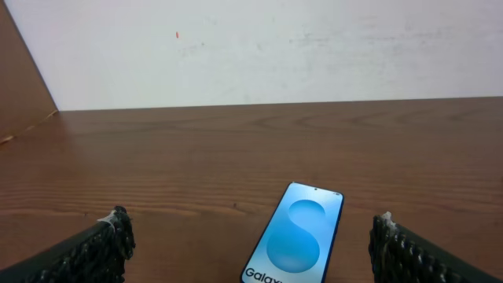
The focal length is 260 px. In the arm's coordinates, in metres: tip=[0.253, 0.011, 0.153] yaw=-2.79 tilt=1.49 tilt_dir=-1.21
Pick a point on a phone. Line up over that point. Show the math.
Phone: pixel (288, 259)
Going straight down, the gripper lands: below the image
Gap right in the image ≈ 0.028 m
Gap up in the image ≈ 0.095 m
Image right, in the arm's axes = (cos(yaw), sin(yaw)) = (cos(-2.79), sin(-2.79)) = (-0.939, -0.344)
Image up, in the arm's axes = (-sin(yaw), cos(yaw)) = (0.344, -0.939)
Move = gap right · image right + gap up · image up = 0.028 · (-0.939, -0.344) + 0.095 · (0.344, -0.939) = (0.006, -0.099) m
Goal = tip + move = (0.253, 0.011) + (0.006, -0.099) = (0.259, -0.088) m
Distance to move = √(0.006² + (-0.099)²) = 0.099 m
Lined up before moving (within 0.02 m)? 0.099 ≥ 0.02, so no
